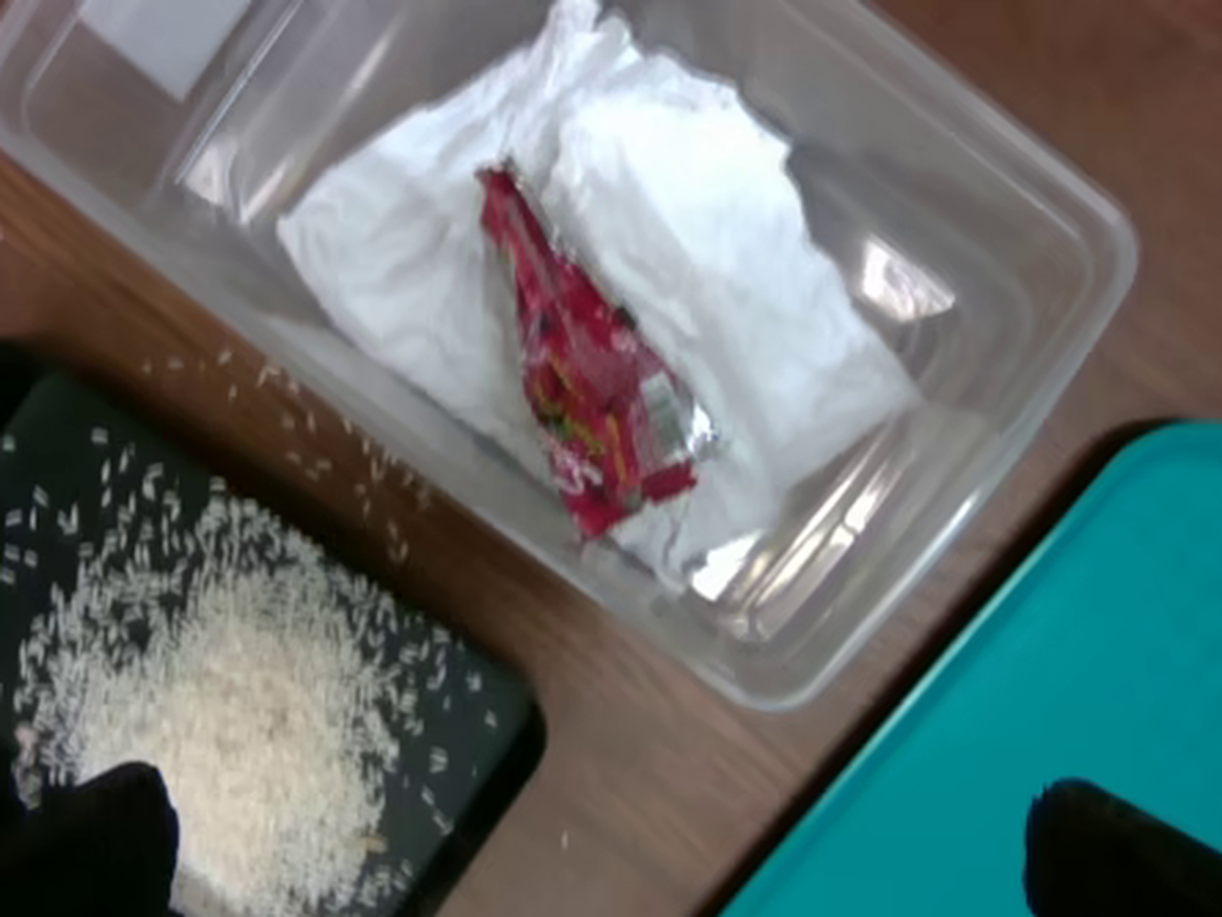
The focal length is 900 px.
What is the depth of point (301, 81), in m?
0.359
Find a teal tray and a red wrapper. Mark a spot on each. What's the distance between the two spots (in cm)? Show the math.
Teal tray: pixel (1217, 659), depth ≈ 36.9 cm
Red wrapper: pixel (623, 422), depth ≈ 31.8 cm
Difference in the image plane ≈ 26.6 cm
Depth difference = 36.9 - 31.8 = 5.1 cm
Distance = sqrt(difference in the image plane^2 + depth difference^2) = sqrt(26.6^2 + 5.1^2) = 27.1 cm
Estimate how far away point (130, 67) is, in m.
0.303
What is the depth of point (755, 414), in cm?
34.7
